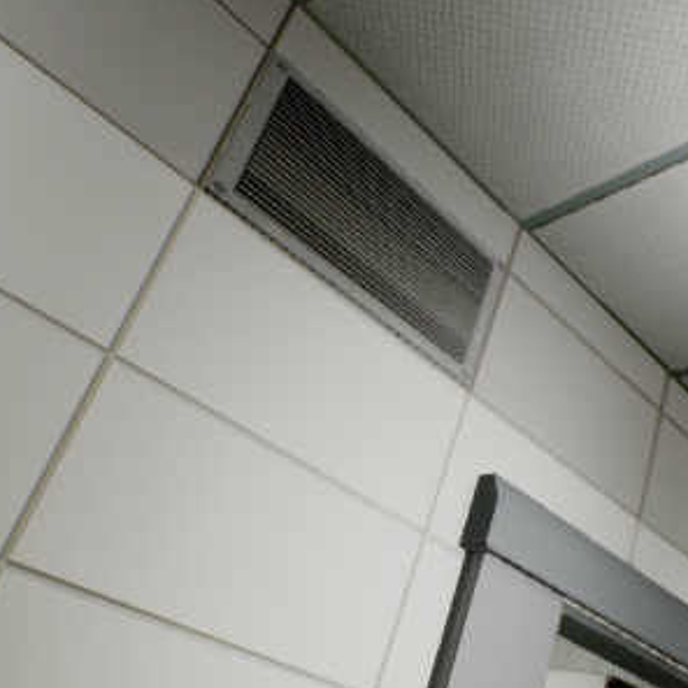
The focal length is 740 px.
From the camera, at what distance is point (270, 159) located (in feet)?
7.07

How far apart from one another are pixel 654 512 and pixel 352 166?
1778 mm

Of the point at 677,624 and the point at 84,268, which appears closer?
the point at 84,268

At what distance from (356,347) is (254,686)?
96 cm

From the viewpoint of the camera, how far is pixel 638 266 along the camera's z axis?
263 cm

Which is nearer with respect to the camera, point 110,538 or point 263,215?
point 110,538

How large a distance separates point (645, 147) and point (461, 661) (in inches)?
63.0

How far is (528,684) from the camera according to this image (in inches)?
83.8

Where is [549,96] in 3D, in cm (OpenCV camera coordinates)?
(60, -69, 223)

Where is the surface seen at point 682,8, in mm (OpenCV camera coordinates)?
(830, -797, 1886)

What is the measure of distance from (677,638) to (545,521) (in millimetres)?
836

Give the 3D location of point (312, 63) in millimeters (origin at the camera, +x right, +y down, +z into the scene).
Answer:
(-70, -773, 2332)

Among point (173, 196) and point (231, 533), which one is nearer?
point (231, 533)

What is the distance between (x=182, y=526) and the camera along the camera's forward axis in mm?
1761

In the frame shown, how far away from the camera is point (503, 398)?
8.11 ft

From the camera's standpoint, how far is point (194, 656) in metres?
1.69

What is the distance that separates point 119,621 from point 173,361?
61 centimetres

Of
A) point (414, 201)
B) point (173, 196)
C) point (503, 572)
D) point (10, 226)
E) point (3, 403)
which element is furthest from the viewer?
point (414, 201)

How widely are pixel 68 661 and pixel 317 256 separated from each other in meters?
1.20

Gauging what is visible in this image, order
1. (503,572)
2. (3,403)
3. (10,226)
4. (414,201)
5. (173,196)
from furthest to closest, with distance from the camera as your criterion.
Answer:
(414,201)
(503,572)
(173,196)
(10,226)
(3,403)

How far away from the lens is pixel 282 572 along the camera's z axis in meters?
1.87

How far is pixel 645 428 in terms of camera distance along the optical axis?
291 cm

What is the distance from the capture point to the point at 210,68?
2129 mm
